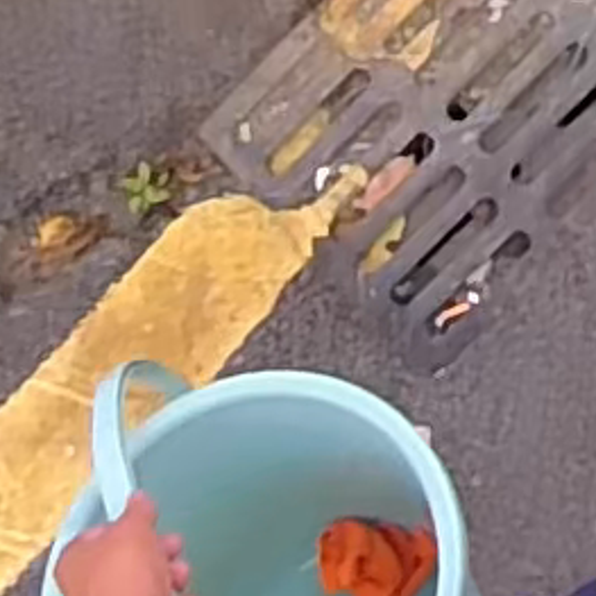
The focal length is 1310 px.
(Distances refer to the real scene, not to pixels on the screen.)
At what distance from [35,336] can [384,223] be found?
1.362 ft

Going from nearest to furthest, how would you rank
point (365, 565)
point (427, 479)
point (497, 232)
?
point (427, 479)
point (365, 565)
point (497, 232)

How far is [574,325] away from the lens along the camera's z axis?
1.394 metres

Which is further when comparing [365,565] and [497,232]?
[497,232]

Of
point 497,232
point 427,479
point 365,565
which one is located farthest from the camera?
point 497,232

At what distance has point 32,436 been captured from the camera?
152.1 cm

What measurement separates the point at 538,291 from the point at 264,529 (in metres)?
0.455

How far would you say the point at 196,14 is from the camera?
1.501 meters

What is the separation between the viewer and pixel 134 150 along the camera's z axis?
4.930ft

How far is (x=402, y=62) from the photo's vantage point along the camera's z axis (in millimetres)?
1488

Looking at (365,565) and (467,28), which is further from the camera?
(467,28)

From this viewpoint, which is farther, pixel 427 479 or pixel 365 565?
pixel 365 565

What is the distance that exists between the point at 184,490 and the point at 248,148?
0.555 m

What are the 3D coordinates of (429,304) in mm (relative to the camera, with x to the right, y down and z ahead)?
(146, 7, 1452)

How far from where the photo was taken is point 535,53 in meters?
1.459

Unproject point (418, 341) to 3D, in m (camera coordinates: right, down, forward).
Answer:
(0.133, 0.048, 1.443)

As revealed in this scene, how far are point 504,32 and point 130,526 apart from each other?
91.0 centimetres

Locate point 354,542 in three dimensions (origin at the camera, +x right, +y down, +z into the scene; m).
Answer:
(0.050, 0.216, 1.151)

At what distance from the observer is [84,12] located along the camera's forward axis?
1520 mm

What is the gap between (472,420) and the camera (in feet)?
4.605

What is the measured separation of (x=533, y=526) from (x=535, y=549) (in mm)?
24

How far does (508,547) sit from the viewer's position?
4.529ft

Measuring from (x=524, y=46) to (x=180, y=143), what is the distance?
1.328ft
